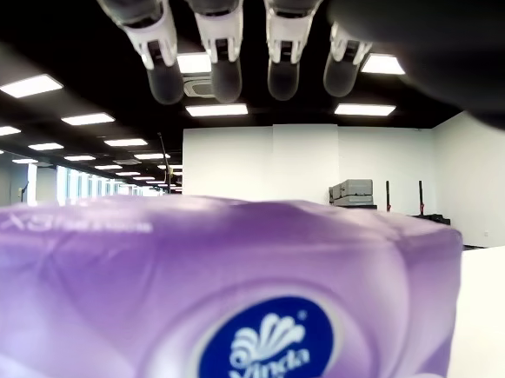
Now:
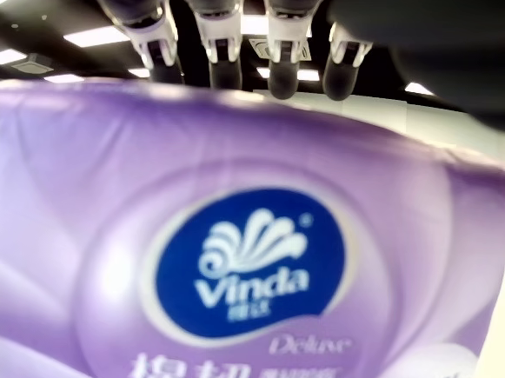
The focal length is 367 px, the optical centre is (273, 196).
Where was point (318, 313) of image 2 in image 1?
[319, 375]
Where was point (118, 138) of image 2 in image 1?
[152, 277]
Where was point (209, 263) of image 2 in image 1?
[237, 358]
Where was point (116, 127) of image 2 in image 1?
[151, 267]
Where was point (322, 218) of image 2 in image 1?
[314, 311]
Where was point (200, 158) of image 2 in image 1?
[220, 285]
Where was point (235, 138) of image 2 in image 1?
[244, 265]
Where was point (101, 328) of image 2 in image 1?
out of view
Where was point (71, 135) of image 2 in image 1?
[110, 277]
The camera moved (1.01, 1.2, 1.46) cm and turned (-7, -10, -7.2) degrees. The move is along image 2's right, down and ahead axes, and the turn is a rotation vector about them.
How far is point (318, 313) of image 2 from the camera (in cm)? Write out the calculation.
In image 1: (319, 375)
Lens distortion: too large to triangulate
Depth ~ 5.3 cm
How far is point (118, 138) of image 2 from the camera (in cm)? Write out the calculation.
In image 1: (152, 277)
Lens distortion: too large to triangulate
Depth ~ 4.5 cm
